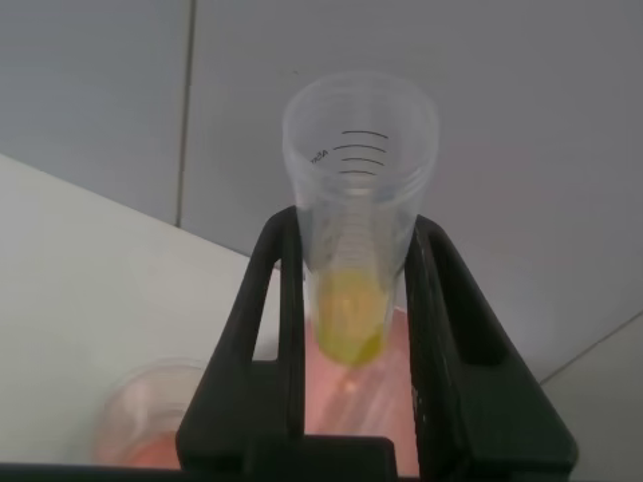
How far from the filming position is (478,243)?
0.343m

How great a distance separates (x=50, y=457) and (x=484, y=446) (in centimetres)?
30.8

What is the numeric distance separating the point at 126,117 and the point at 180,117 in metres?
0.051

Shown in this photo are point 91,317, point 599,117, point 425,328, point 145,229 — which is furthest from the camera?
point 145,229

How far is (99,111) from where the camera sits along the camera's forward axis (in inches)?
14.06

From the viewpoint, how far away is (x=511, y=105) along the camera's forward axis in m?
0.269

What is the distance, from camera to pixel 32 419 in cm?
28.4

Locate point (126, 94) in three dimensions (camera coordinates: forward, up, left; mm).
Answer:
(339, 115, 153)

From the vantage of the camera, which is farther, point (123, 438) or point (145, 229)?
point (145, 229)

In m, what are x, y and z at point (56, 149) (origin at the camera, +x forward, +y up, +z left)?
(0.398, 0.085, 0.246)

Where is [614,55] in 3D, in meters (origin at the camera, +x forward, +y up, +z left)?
(0.240, 0.102, -0.161)

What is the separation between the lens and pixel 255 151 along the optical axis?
34.1 cm

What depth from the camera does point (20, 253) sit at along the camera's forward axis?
361mm

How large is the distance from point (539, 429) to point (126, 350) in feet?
1.075

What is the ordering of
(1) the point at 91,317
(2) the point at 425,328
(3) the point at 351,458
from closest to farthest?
(3) the point at 351,458
(2) the point at 425,328
(1) the point at 91,317

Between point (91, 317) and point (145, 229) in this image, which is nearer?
point (91, 317)

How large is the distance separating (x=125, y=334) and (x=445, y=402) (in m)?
0.324

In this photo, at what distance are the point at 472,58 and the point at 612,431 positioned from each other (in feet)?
1.368

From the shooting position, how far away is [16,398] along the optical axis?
289 millimetres

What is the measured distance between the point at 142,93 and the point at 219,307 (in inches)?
7.29

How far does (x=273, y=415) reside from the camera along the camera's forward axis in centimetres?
6.9

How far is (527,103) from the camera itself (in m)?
0.267

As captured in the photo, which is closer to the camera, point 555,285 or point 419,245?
point 419,245
